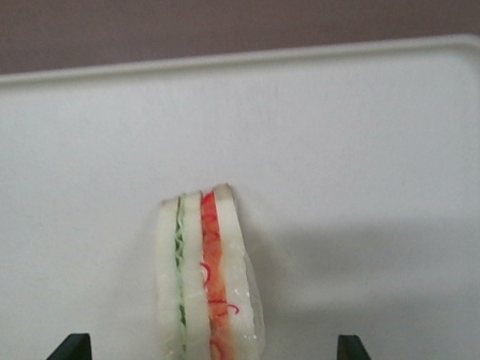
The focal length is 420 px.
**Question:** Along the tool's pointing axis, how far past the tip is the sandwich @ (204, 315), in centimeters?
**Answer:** 4.9 centimetres

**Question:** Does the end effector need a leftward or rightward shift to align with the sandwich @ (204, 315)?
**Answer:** left

